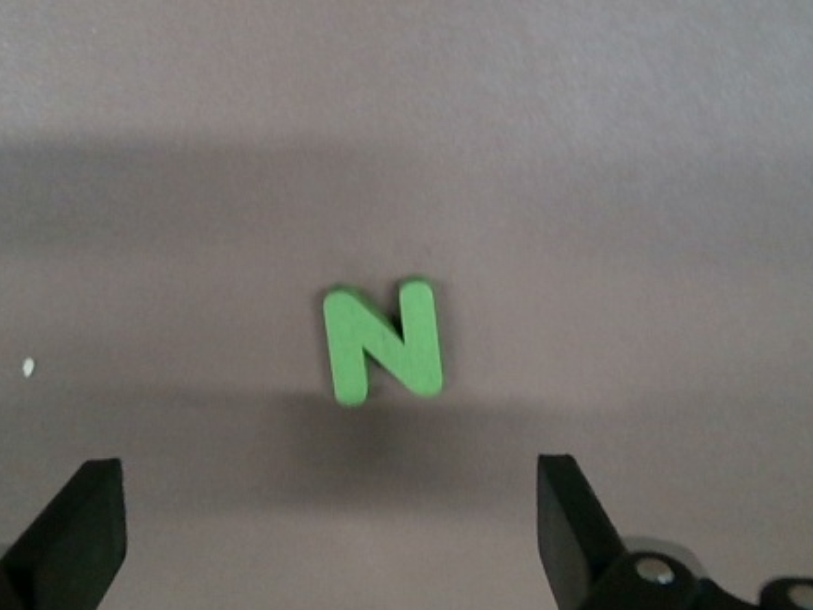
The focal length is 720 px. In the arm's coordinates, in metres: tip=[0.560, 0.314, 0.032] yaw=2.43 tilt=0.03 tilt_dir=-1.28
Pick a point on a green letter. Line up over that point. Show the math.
Green letter: pixel (359, 331)
Spot straight below the gripper: (340, 407)
Offset right in the image ≈ 0.006 m
Offset up in the image ≈ 0.024 m
Image right, in the arm's axes = (cos(yaw), sin(yaw)) = (cos(2.43), sin(2.43)) = (-0.757, 0.653)
Image up, in the arm's axes = (-sin(yaw), cos(yaw)) = (-0.653, -0.757)
Move = offset right × image right + offset up × image up = 0.006 × (-0.757, 0.653) + 0.024 × (-0.653, -0.757) = (-0.020, -0.014) m
New position = tip + move = (0.560, 0.314) + (-0.020, -0.014) = (0.540, 0.300) m
Length of the move = √((-0.020)² + (-0.014)²) = 0.024 m
Lined up before the move (within 0.02 m)? 0.024 ≥ 0.02, so no
